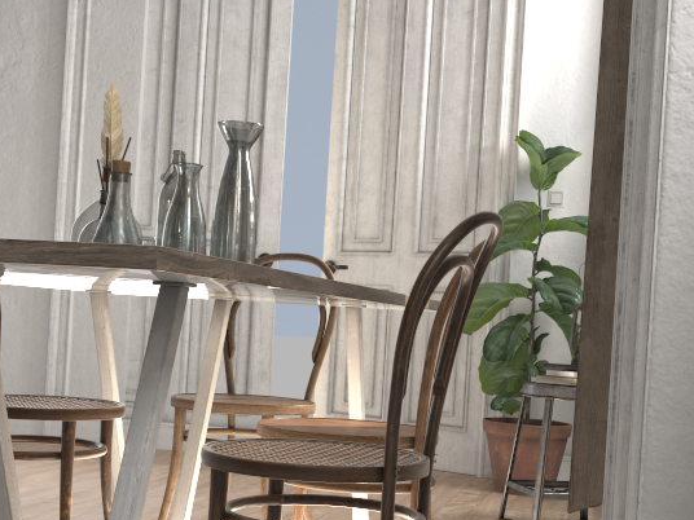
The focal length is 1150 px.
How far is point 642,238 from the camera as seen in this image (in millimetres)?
1444

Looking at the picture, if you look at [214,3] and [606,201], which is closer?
[606,201]

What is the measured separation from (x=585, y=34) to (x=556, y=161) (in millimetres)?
858

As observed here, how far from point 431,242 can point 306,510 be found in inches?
94.5

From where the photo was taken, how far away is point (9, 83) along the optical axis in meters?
6.19

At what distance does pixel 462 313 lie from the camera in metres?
2.27

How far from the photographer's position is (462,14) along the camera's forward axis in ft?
18.9

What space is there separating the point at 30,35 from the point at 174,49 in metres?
0.81

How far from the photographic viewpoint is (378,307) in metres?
3.26

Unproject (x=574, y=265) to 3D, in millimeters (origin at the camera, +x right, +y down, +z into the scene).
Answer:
(1070, 28, 5399)

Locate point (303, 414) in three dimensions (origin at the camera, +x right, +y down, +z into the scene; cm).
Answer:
(-13, 46, 336)

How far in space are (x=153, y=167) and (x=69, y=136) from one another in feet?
1.58

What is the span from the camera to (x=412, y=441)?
8.50 ft

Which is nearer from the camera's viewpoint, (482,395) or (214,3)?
(482,395)

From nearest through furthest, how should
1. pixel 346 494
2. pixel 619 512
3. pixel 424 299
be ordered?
pixel 619 512 < pixel 424 299 < pixel 346 494

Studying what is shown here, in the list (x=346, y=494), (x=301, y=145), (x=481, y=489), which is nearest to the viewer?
(x=346, y=494)

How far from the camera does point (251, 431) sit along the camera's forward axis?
12.0 feet

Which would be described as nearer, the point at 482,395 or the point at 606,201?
the point at 606,201

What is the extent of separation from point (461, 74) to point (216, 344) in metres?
3.00

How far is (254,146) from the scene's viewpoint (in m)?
5.88

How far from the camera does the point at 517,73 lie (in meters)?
5.50

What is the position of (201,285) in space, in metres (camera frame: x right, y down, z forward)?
(-0.25, 0.04, 1.97)

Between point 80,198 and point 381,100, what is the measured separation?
5.41ft
